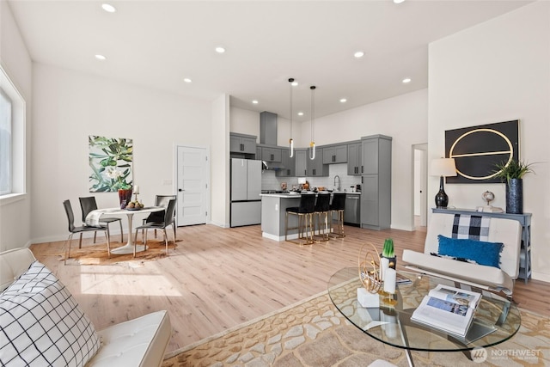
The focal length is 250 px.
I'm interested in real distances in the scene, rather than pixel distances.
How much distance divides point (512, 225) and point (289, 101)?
17.8 feet

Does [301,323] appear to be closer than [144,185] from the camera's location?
Yes

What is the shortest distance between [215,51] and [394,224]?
5.69 metres

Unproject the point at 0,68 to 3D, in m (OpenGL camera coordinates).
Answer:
(-3.21, 1.35, -2.97)

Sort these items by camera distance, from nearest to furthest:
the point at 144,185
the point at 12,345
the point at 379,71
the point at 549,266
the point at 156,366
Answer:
the point at 12,345 → the point at 156,366 → the point at 549,266 → the point at 379,71 → the point at 144,185

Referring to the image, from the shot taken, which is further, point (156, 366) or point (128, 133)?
point (128, 133)

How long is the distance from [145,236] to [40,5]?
348 cm

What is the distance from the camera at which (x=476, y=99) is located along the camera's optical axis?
3.57m

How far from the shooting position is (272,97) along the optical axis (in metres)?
6.57

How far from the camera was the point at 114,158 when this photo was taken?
554cm

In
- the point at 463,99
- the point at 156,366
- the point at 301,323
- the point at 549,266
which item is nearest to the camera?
the point at 156,366

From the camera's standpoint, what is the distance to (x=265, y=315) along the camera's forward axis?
2236 mm

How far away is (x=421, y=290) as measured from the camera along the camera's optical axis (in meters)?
1.77

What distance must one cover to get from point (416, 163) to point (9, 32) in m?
9.39

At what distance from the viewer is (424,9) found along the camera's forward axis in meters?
3.22

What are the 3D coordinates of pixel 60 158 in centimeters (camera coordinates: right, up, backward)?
(-420, 49, -498)

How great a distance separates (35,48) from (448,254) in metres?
6.80

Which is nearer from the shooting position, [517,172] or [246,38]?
[517,172]

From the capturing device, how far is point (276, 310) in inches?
91.7

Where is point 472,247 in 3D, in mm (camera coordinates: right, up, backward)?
(2097, -676, -2703)

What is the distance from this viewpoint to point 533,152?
10.3 ft

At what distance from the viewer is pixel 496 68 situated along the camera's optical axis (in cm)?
340

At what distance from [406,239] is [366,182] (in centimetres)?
178
